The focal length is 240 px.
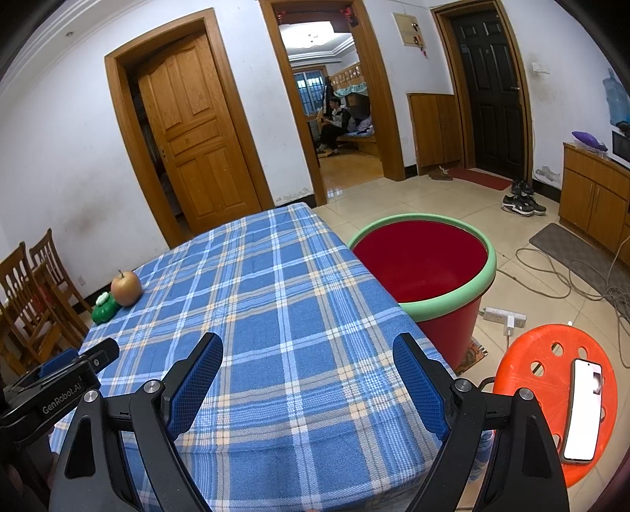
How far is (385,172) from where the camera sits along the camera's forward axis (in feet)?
7.88

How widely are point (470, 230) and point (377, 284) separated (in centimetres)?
20.8

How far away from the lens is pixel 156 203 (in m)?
1.63

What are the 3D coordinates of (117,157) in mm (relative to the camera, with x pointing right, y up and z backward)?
(-1501, 878, -1309)

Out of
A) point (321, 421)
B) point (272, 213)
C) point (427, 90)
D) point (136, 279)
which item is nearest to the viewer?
point (321, 421)

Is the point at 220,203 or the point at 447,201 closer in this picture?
the point at 447,201

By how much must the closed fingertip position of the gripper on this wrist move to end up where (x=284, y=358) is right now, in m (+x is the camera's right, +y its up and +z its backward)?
(-0.026, -0.048, -0.093)

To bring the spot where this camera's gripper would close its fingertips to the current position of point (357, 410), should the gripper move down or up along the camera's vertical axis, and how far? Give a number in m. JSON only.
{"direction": "down", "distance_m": 0.071}

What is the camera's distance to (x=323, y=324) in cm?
24.7

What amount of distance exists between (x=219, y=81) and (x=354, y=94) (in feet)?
9.87

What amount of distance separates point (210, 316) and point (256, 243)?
0.18 metres

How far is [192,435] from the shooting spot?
162mm

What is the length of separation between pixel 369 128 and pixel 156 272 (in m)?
4.06

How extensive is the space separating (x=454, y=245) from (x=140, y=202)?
2064mm

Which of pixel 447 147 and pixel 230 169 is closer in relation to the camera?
pixel 230 169

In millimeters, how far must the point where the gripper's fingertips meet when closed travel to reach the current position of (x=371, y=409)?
88

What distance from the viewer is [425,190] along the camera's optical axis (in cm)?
190.1

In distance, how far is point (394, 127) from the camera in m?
1.93

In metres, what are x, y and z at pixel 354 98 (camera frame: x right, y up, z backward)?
(0.817, 3.130, -3.589)

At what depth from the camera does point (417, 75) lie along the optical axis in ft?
5.43

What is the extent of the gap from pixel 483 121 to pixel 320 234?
278.7 cm

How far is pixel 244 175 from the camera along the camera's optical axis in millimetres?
1956

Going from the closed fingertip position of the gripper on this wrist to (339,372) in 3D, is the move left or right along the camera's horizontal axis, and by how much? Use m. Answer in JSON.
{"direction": "right", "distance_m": 0.024}

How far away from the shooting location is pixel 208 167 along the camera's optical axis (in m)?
1.91

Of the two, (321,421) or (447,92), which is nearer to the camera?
(321,421)

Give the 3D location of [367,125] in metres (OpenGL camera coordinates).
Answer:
(1.012, 2.523, -3.650)

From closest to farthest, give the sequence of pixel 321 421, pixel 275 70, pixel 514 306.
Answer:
pixel 321 421
pixel 514 306
pixel 275 70
